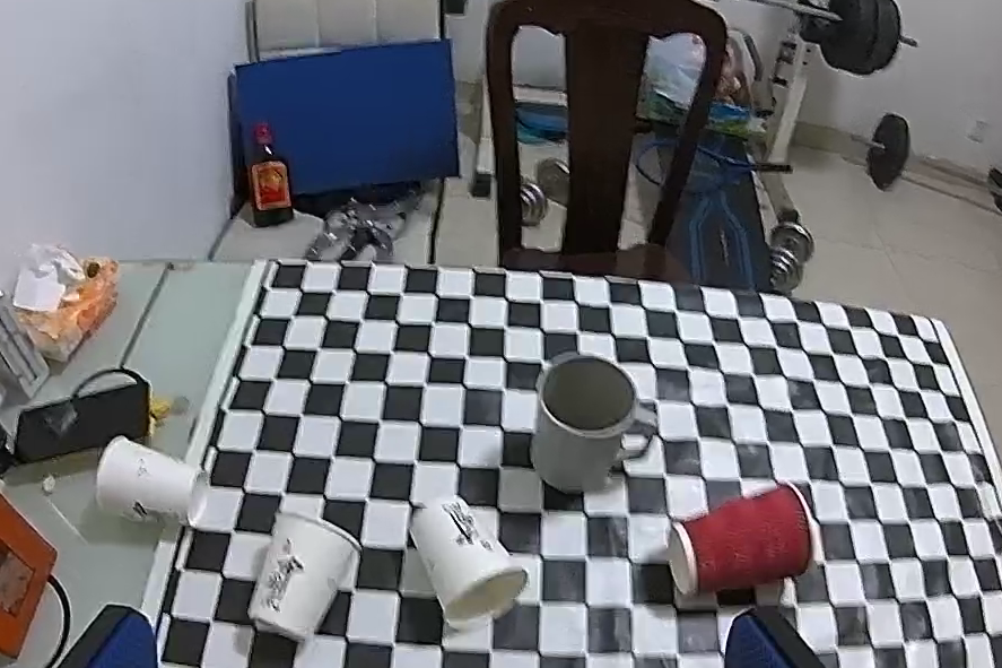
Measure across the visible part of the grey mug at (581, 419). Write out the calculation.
Real size ~ 10.8 cm
Edges: (532, 459), (631, 381)
Apparent size = sqrt((631 - 532)**2 + (459 - 381)**2) = 126 px
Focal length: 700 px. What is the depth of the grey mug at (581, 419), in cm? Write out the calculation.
Depth = focal length * real size / apparent size = 700 * 10.8 / 126 = 60.0 cm
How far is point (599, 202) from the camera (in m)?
1.21
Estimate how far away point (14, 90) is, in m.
0.61
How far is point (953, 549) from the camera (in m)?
0.56
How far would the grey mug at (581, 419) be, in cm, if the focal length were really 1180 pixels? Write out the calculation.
Depth = focal length * real size / apparent size = 1180 * 10.8 / 126 = 101.1 cm
